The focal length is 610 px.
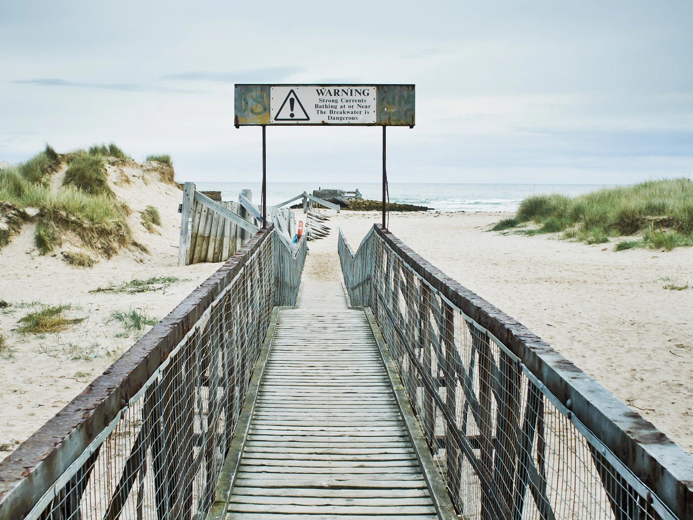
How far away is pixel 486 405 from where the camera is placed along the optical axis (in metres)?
3.12

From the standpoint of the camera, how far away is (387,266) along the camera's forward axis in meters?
6.72

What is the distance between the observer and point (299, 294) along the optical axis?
11022 millimetres

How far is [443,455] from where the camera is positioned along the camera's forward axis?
13.1 ft

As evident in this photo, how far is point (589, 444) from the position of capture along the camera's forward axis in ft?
6.19

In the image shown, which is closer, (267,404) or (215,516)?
(215,516)

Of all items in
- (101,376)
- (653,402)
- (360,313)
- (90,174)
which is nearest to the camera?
(101,376)

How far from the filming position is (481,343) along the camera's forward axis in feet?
10.1

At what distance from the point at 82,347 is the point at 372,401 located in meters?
4.56

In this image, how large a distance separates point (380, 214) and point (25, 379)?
36.5 meters

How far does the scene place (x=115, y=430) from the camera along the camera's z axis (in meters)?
2.04

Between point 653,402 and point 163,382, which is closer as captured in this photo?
point 163,382

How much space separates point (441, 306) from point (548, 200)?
940 inches

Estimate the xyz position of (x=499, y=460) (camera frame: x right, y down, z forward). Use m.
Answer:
(0.69, 0.90, 2.82)

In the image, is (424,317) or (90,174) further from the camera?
(90,174)

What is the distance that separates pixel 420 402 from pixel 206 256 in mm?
11223

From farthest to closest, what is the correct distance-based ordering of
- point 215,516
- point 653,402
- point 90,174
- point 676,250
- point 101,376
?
1. point 90,174
2. point 676,250
3. point 653,402
4. point 215,516
5. point 101,376

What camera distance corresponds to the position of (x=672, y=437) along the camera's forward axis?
5.48m

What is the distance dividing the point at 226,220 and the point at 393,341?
32.6ft

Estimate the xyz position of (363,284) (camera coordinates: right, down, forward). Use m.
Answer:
(0.26, 0.37, 9.53)

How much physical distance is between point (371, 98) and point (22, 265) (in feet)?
31.7

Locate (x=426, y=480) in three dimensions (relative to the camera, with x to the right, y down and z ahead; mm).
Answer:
(465, 1292, 3640)

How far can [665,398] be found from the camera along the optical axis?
6.46m
